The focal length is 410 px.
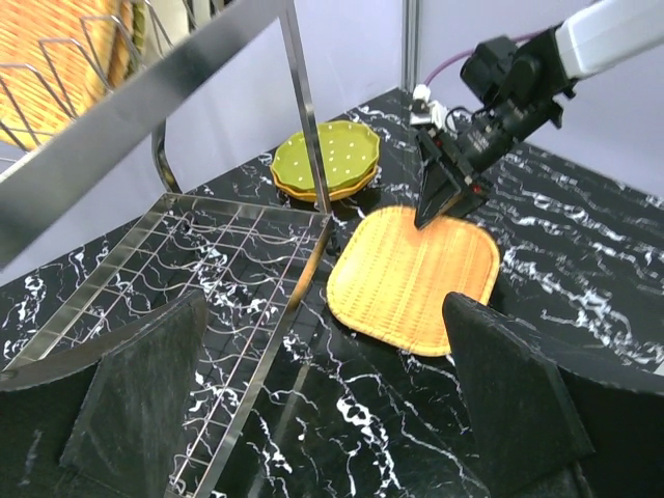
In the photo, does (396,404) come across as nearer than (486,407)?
No

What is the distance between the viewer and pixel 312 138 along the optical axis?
1.553 feet

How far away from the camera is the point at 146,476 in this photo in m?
0.099

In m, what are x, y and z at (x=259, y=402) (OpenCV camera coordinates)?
(-0.085, 0.173, 0.468)

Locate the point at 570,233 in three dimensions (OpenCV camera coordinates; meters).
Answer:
(0.345, -0.027, 0.585)

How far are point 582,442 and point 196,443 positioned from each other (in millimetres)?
456

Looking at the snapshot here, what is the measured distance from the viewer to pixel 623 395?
0.198ft

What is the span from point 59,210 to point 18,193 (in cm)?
2.0

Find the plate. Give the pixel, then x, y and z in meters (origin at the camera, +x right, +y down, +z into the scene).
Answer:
(415, 274), at (0.109, 0.029, 0.539)

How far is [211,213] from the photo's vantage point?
2.331 feet

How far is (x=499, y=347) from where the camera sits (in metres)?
0.102

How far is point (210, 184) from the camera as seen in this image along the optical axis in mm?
771

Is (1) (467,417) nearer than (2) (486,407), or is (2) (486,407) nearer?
(2) (486,407)

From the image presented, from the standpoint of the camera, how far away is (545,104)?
435 mm

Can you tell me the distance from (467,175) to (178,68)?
0.355 m

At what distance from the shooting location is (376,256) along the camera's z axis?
558mm

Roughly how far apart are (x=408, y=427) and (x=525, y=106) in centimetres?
37.5

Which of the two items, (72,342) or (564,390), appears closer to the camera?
(564,390)
